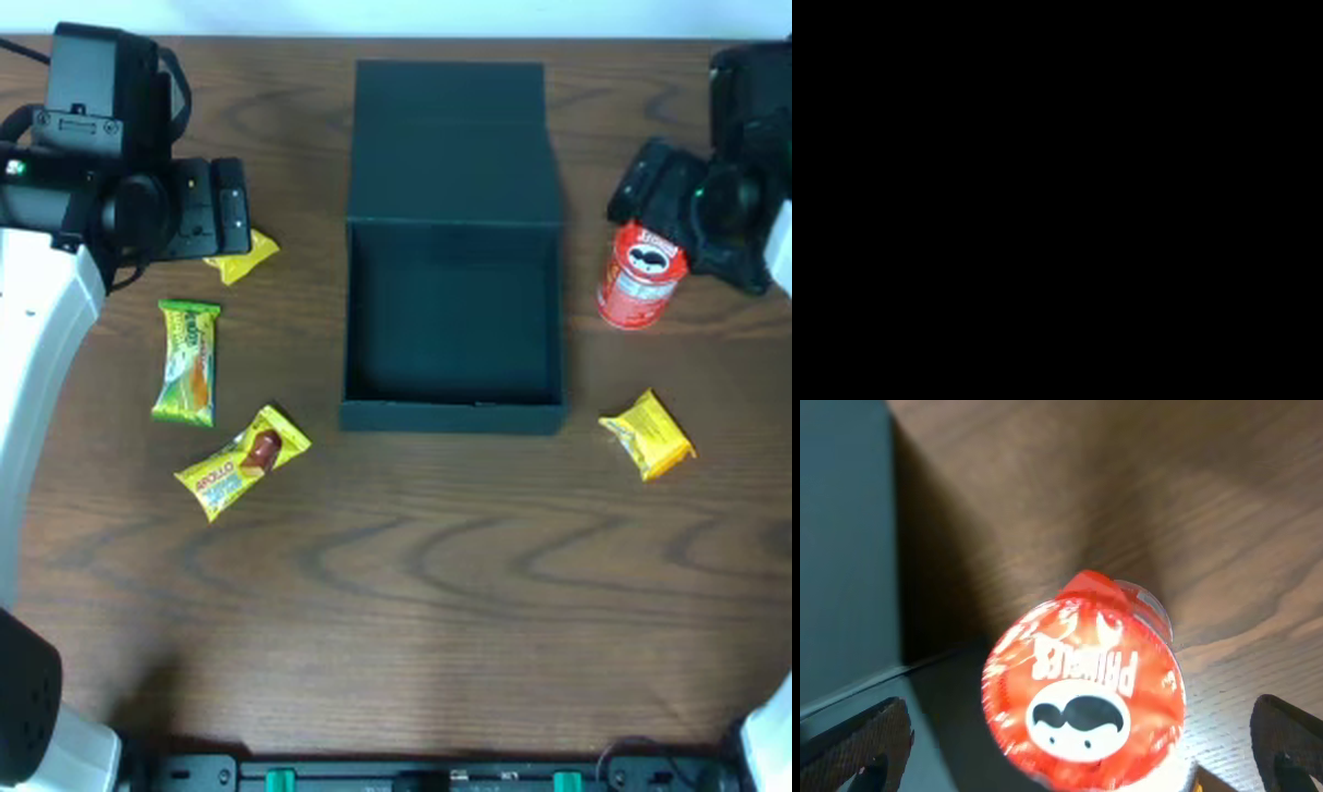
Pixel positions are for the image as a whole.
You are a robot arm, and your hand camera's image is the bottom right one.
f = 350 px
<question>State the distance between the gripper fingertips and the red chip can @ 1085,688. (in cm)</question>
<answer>That's about 3.0 centimetres.</answer>
